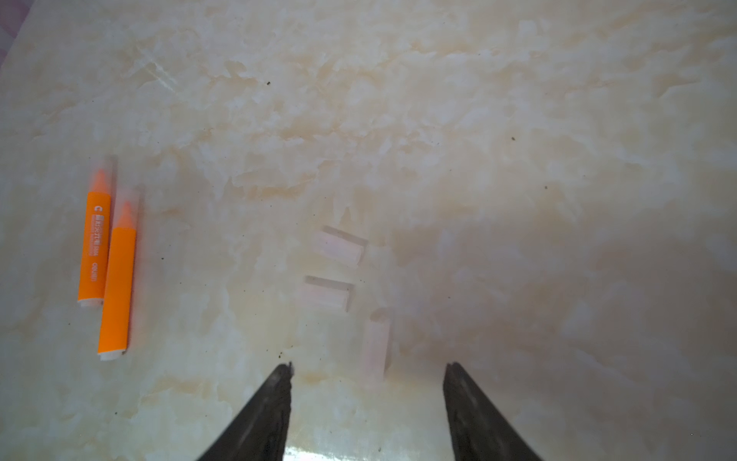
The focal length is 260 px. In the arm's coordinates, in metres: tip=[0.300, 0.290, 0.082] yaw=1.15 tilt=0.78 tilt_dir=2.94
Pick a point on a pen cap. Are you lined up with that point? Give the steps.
Pen cap: pixel (375, 342)
Going straight down, the gripper lands at: (391, 352)
Gap right in the image: about -0.010 m
Gap up in the image: about 0.004 m
Image right, in the arm's axes = (cos(yaw), sin(yaw)) = (cos(1.15), sin(1.15)) = (0.408, 0.913)
Image up, in the arm's axes = (-sin(yaw), cos(yaw)) = (-0.913, 0.408)
Move = gap right * image right + gap up * image up = -0.010 * (0.408, 0.913) + 0.004 * (-0.913, 0.408) = (-0.008, -0.007) m
New position = tip + move = (0.300, 0.290) + (-0.008, -0.007) = (0.292, 0.283) m
Length of the move = sqrt((-0.008)^2 + (-0.007)^2) = 0.011 m
Lined up (within 0.02 m)? 0.011 < 0.02, so yes
